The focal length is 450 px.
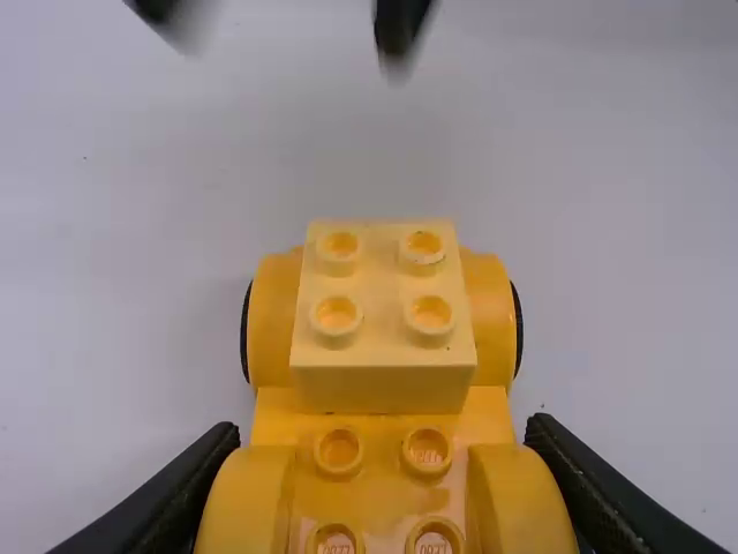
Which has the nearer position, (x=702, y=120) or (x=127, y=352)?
(x=127, y=352)

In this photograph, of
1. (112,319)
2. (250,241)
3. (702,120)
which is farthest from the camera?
(702,120)

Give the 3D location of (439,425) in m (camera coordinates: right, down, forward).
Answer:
(0.012, 0.028, 0.086)

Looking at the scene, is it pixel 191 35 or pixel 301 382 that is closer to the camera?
pixel 301 382

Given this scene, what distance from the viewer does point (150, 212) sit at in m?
0.15

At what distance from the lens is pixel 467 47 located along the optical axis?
246mm

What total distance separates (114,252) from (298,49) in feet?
0.52

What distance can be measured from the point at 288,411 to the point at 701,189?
173 mm

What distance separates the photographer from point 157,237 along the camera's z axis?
0.15 m

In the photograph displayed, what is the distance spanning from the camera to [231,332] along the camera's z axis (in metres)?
0.12

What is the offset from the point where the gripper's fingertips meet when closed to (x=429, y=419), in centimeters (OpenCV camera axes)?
(0.9, -0.8, -0.8)

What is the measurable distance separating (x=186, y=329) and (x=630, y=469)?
117 mm

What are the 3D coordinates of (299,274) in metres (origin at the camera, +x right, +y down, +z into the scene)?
(-0.017, -0.002, 0.097)

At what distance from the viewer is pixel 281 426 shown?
0.282 feet

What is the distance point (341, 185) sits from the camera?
0.545 ft

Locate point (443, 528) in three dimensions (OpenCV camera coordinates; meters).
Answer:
(0.010, 0.040, 0.072)

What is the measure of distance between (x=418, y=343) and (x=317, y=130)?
0.456 feet

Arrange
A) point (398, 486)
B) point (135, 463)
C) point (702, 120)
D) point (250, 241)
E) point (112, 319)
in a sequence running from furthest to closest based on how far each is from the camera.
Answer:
point (702, 120) → point (250, 241) → point (112, 319) → point (135, 463) → point (398, 486)

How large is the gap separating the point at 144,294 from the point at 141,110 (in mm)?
109

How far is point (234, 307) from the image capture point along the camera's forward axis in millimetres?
129

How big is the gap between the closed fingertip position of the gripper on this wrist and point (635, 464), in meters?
0.06

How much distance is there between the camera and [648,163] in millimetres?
180

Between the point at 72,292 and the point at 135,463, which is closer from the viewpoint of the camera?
the point at 135,463

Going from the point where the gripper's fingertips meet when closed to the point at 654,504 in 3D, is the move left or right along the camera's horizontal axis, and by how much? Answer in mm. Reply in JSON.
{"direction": "right", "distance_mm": 36}

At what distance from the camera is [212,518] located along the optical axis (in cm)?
6.6

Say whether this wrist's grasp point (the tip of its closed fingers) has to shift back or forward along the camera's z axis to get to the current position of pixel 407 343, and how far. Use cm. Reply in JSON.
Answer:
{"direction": "back", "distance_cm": 1.8}
